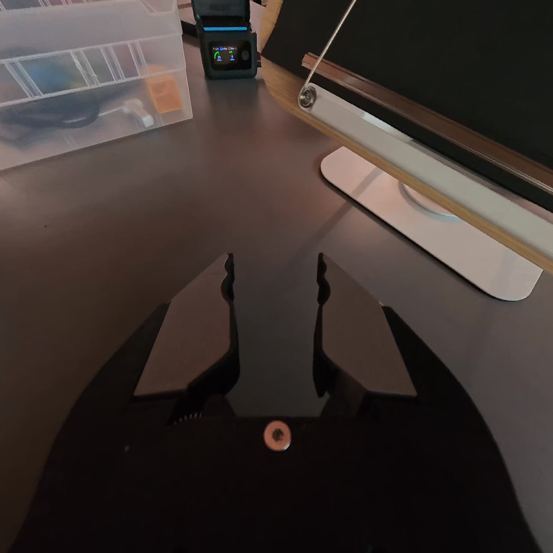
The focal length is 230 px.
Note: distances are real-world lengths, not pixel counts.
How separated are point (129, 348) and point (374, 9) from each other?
0.21 meters

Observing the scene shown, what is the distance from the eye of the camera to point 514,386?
0.16 metres

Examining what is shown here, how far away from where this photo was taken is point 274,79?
0.582ft

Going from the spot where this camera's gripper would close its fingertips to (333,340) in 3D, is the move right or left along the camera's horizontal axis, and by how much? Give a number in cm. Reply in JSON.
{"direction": "right", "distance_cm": 2.0}

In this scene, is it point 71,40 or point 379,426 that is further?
point 71,40

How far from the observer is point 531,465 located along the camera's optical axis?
14.0cm

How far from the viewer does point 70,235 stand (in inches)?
7.80

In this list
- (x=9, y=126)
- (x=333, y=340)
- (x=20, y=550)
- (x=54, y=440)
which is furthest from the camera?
(x=9, y=126)

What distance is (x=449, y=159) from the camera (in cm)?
13.3

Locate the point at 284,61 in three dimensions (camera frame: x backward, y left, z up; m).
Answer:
(-0.166, -0.006, 0.154)

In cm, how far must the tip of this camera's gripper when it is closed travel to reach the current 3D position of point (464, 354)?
15.6

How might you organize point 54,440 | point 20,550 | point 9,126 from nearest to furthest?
point 20,550, point 54,440, point 9,126

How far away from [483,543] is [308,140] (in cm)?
32.3

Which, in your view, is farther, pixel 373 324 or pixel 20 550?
pixel 373 324

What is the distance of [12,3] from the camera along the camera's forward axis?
10.53 inches

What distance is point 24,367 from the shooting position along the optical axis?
0.15m

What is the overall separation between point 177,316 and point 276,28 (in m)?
0.21

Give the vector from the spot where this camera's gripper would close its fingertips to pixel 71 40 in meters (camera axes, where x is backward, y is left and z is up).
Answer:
(-0.032, 0.163, 0.174)

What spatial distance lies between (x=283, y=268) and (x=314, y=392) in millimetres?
96

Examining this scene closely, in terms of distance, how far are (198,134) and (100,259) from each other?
0.18 metres

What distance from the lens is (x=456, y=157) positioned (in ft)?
0.41

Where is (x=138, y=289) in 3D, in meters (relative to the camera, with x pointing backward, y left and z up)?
(-0.179, 0.106, -0.010)

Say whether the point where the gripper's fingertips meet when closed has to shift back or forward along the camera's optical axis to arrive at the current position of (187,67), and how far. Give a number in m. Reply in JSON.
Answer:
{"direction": "forward", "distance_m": 0.199}

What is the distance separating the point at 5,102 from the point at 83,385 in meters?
0.24

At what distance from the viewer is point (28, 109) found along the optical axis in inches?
8.03

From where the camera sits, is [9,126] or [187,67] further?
[187,67]

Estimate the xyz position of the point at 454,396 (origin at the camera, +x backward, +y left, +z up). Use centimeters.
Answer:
(-6.2, -4.7, -3.2)
